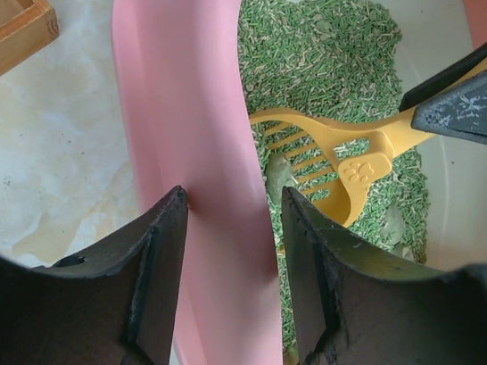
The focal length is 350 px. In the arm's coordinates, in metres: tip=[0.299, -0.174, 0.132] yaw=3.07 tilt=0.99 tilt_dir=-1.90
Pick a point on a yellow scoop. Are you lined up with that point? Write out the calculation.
Yellow scoop: pixel (392, 136)
Spot straight below the gripper: (235, 196)
Error right in the image ≈ 0.095 m
Error up in the image ≈ 0.030 m
Image right, in the arm's axes = (cos(yaw), sin(yaw)) = (cos(3.07), sin(3.07)) = (-0.997, 0.072)
Image up, in the arm's axes = (-sin(yaw), cos(yaw)) = (-0.072, -0.997)
Move = error right * image right + error up * image up = 0.095 * (-0.997, 0.072) + 0.030 * (-0.072, -0.997) = (-0.097, -0.023) m
Target = tip + move = (0.299, -0.174) + (-0.097, -0.023) = (0.202, -0.197) m
Distance to move = sqrt((-0.097)^2 + (-0.023)^2) = 0.100 m
Lined up (within 0.02 m)? 0.100 >= 0.02, so no
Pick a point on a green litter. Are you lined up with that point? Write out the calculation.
Green litter: pixel (316, 56)
Spot straight below the gripper: (235, 196)
Error right in the image ≈ 0.105 m
Error up in the image ≈ 0.105 m
Image right, in the arm's axes = (cos(yaw), sin(yaw)) = (cos(3.07), sin(3.07)) = (-0.997, 0.072)
Image up, in the arm's axes = (-sin(yaw), cos(yaw)) = (-0.072, -0.997)
Move = error right * image right + error up * image up = 0.105 * (-0.997, 0.072) + 0.105 * (-0.072, -0.997) = (-0.112, -0.097) m
Target = tip + move = (0.299, -0.174) + (-0.112, -0.097) = (0.187, -0.271) m
Distance to move = sqrt((-0.112)^2 + (-0.097)^2) = 0.148 m
Lined up (within 0.02 m)? 0.148 >= 0.02, so no
